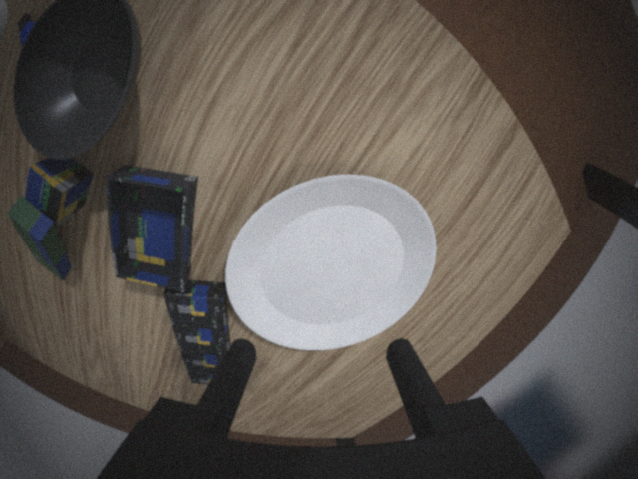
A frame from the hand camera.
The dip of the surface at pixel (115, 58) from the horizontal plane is 0 deg.
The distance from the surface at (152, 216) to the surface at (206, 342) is 0.159 m.
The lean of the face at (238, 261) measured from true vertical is 64 deg.
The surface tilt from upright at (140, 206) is 90 deg.
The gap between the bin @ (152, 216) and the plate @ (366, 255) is 0.039 m.
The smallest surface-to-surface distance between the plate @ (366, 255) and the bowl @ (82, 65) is 0.135 m.
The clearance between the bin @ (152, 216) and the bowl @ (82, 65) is 0.029 m.
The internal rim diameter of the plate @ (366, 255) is 0.229 m.
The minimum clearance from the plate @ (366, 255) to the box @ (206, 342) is 0.004 m.
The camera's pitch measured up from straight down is 32 deg.
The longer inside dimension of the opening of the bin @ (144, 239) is 0.099 m.
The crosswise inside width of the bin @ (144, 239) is 0.070 m.
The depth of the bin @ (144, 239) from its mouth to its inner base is 0.031 m.
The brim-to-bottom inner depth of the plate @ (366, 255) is 0.016 m.
